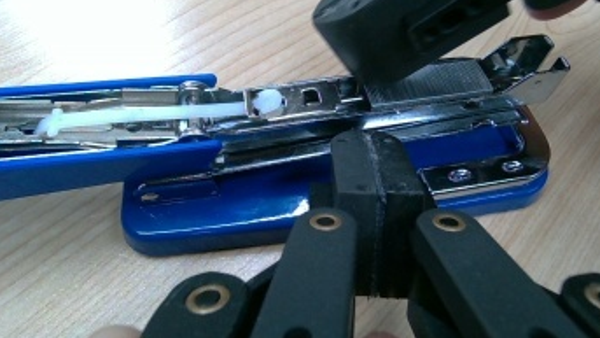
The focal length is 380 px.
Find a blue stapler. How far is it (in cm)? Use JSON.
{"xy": [216, 153], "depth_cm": 9.5}
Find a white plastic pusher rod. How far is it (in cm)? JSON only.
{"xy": [62, 119], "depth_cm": 9.2}
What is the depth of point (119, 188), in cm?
12.0
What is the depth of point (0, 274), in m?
0.103
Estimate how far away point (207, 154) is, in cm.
9.5
